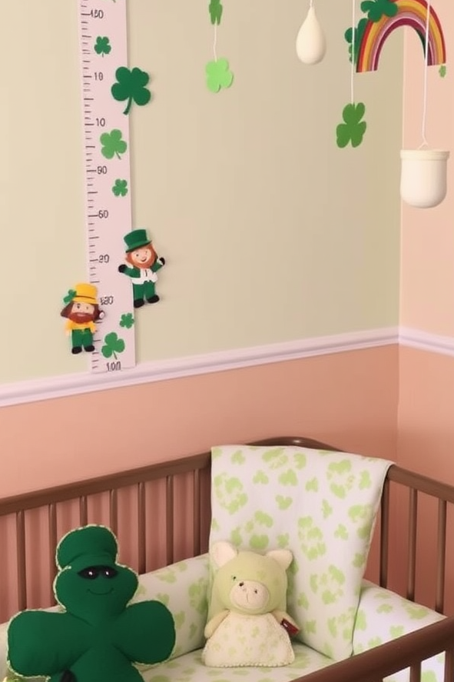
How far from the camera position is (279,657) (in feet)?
6.96

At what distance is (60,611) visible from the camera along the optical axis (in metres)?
1.98

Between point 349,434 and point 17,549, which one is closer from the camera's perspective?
point 17,549

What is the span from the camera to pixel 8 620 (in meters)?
2.15

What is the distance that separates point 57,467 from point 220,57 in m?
0.99

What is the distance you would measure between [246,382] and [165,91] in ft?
2.38

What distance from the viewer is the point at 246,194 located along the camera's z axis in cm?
239

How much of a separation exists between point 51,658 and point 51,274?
76 cm

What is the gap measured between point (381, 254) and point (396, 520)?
2.37ft

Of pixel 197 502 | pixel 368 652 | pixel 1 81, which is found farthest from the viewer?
pixel 197 502

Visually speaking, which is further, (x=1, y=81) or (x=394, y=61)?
(x=394, y=61)

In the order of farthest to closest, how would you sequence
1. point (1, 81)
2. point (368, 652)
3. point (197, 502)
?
point (197, 502)
point (1, 81)
point (368, 652)

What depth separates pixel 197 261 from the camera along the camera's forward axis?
2334mm

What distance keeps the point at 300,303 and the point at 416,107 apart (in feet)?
1.98

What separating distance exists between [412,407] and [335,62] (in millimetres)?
932

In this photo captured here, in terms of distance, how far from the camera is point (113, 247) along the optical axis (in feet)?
7.16

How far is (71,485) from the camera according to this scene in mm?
2134

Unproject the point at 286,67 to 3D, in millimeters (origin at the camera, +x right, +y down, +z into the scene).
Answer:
(142, -655, 2397)

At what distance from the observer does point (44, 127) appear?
81.0 inches

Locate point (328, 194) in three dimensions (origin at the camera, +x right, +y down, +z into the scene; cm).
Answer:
(26, -37, 254)

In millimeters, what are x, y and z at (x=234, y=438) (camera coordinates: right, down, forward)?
(19, 236, 2473)

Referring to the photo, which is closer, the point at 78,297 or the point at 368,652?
the point at 368,652

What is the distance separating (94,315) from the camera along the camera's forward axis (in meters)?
2.17
